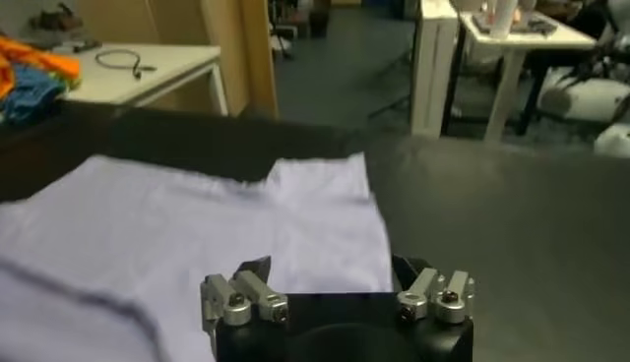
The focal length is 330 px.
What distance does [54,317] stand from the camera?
0.329 meters

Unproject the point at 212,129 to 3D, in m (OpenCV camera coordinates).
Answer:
(-0.217, -0.119, 0.669)

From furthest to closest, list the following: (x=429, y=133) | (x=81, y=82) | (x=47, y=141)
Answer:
(x=429, y=133), (x=81, y=82), (x=47, y=141)

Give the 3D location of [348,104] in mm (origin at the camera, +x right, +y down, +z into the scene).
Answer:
(268, -690, 2728)

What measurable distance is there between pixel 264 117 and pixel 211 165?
201.8cm

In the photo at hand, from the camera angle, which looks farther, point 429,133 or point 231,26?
point 231,26

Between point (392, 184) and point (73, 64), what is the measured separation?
37.96 inches

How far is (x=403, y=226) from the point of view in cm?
41.9

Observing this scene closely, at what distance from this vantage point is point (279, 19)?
5.008 meters

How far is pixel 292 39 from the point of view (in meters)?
4.753

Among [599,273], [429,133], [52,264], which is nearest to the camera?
[599,273]

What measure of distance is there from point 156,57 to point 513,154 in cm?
121.1

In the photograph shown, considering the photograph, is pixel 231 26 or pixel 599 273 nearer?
pixel 599 273

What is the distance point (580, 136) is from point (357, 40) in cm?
317.4

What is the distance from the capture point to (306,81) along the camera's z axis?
3269 mm

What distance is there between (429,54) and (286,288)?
3.509 ft

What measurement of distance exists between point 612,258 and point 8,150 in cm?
99.9

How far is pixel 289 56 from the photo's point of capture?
13.253 feet

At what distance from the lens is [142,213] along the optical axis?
460 millimetres

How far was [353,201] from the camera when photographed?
1.508 feet

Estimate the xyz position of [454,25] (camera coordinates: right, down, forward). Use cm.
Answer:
(45.9, -54.1, 107.5)

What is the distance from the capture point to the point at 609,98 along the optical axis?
213.4 cm

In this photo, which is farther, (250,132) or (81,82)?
(81,82)
